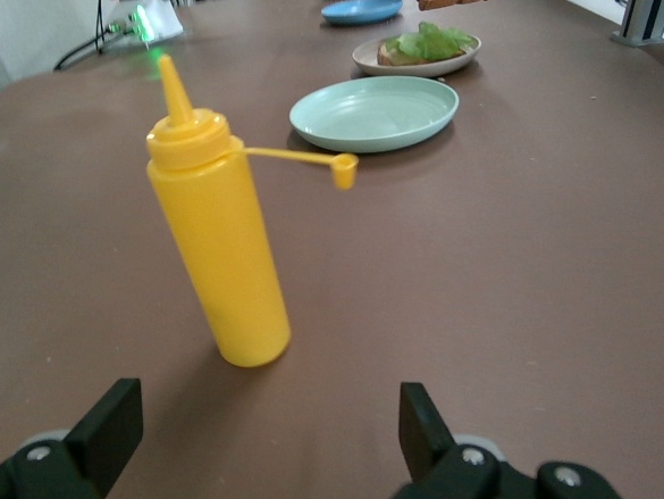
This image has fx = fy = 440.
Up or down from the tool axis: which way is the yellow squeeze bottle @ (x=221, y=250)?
up
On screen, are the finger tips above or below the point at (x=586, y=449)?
above
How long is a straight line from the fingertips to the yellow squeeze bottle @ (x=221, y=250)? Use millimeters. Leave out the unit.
79
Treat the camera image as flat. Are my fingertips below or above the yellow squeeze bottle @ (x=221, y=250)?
below
